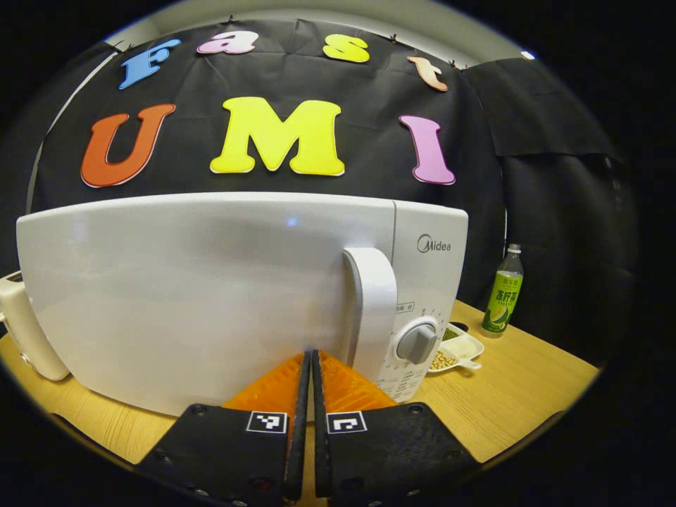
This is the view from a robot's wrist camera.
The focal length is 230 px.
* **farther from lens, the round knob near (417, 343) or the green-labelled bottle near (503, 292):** the green-labelled bottle
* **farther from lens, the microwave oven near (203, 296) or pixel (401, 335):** pixel (401, 335)
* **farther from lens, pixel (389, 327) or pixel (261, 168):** pixel (261, 168)
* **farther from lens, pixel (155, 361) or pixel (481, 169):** pixel (481, 169)
